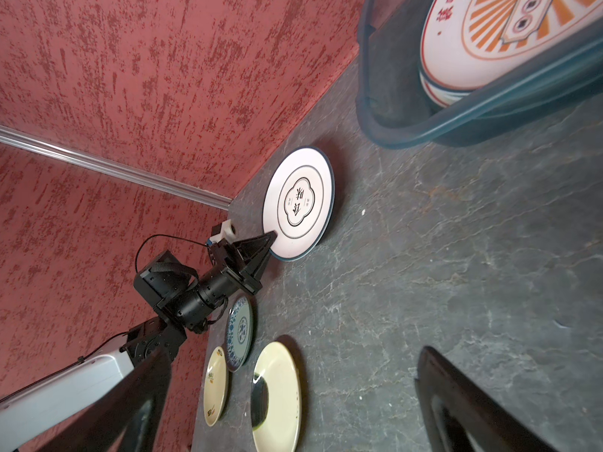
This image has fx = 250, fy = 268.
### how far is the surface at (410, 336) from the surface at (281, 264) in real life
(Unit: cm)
29.2 cm

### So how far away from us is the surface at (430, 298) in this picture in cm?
24.6 cm

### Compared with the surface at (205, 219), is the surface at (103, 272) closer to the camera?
Yes

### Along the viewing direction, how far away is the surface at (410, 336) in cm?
25.3 cm

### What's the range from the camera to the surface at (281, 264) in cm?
50.5 cm

